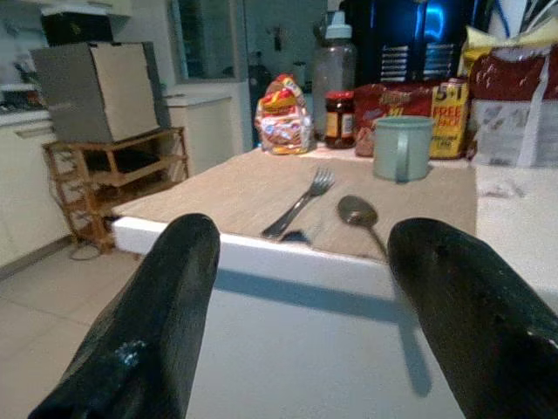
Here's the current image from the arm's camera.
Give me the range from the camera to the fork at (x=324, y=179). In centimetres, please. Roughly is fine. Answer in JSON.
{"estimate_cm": 49}
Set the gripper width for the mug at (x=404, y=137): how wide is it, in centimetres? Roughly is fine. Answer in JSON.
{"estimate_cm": 7}
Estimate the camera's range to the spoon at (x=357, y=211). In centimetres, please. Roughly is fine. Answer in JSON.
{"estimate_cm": 39}
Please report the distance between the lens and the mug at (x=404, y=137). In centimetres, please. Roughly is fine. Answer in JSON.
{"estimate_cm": 47}
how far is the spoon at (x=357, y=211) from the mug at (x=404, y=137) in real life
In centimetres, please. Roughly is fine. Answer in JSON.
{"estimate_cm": 15}
